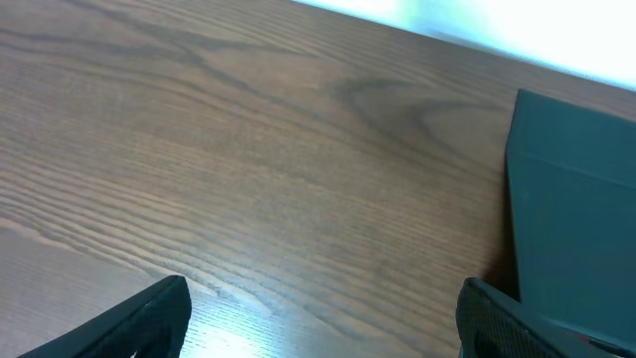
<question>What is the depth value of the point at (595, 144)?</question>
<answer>approx. 36.6 cm</answer>
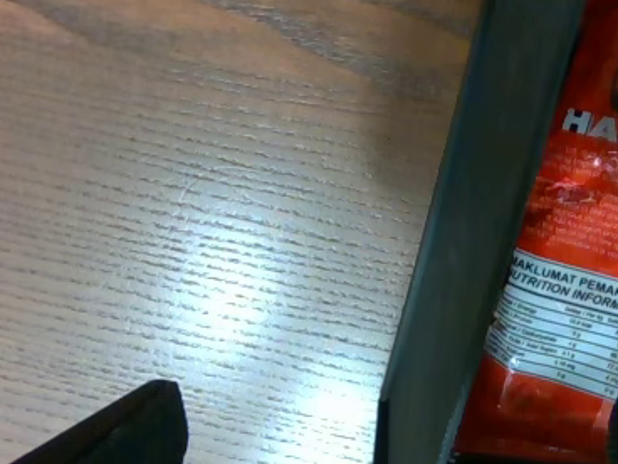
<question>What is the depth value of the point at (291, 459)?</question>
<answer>approx. 19.8 cm</answer>
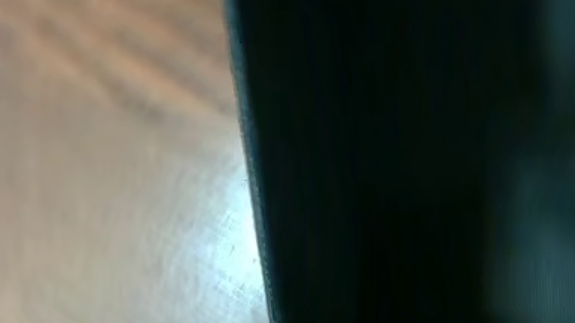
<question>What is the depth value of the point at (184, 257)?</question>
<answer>approx. 19.5 cm</answer>
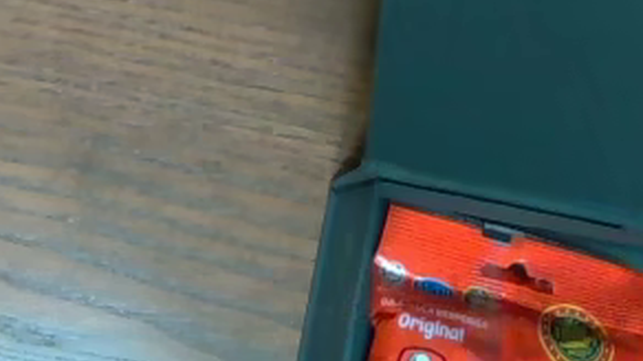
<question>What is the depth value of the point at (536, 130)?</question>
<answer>approx. 22.3 cm</answer>
